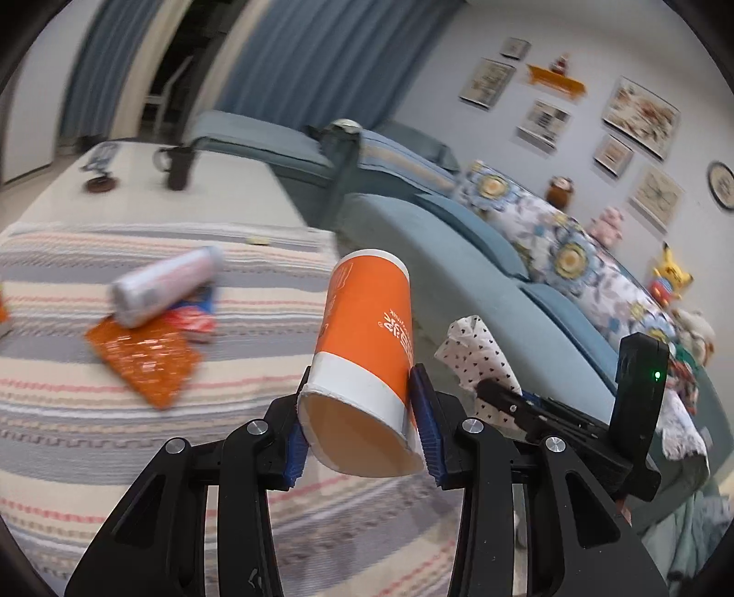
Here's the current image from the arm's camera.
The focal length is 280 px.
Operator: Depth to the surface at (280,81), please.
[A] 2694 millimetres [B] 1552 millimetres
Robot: [B] 1552 millimetres
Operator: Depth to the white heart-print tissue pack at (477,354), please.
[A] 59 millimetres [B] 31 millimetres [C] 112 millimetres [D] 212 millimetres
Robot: [D] 212 millimetres
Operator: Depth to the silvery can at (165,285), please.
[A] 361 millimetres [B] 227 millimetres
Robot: [B] 227 millimetres
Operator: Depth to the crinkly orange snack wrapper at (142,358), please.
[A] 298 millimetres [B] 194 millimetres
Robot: [B] 194 millimetres
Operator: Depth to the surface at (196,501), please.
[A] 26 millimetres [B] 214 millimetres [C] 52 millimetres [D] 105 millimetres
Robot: [C] 52 millimetres
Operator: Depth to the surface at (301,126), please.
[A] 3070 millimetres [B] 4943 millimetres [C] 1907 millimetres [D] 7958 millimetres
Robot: [C] 1907 millimetres
